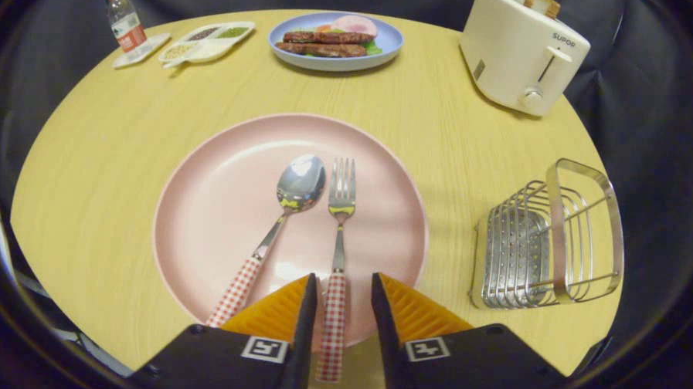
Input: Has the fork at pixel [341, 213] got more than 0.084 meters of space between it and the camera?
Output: Yes
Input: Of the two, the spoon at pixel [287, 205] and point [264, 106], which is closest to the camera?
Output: The spoon at pixel [287, 205]
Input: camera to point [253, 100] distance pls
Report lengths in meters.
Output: About 0.243 meters
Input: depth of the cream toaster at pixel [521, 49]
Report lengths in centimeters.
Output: About 17.4 centimeters
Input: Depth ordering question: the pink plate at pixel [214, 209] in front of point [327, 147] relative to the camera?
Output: Yes
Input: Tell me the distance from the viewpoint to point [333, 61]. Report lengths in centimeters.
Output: About 23.8 centimeters
